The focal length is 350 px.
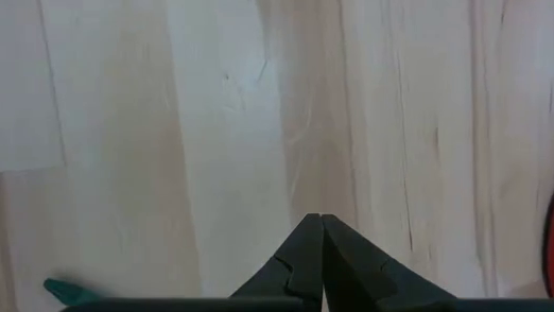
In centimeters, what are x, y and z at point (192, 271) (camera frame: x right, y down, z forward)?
(-3.7, 5.0, 14.9)

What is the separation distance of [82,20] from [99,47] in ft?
0.04

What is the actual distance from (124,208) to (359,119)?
11.3 cm

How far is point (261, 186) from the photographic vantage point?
0.513ft

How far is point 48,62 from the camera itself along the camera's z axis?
13.1 cm

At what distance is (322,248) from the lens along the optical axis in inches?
3.11

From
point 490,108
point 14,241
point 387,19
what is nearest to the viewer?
point 14,241

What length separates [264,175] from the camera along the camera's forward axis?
157 mm

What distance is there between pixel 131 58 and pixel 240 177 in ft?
0.21

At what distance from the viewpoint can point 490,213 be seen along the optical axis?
0.20m

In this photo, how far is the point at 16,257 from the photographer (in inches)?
5.15

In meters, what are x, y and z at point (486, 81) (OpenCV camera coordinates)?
(0.118, -0.042, 0.191)

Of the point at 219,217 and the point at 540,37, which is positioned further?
the point at 540,37

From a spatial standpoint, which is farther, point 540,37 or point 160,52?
point 540,37

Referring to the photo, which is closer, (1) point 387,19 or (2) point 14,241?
(2) point 14,241

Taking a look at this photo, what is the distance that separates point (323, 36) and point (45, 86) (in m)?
0.12

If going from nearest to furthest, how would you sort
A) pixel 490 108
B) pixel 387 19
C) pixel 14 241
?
pixel 14 241
pixel 387 19
pixel 490 108

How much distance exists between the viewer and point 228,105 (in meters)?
0.15

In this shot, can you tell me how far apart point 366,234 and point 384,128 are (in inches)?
2.13

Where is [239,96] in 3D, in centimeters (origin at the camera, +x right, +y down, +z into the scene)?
(-1.6, -2.6, 15.2)

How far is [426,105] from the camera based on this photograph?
0.18 metres

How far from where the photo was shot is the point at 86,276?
0.452 feet

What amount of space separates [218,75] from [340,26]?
2.49 inches
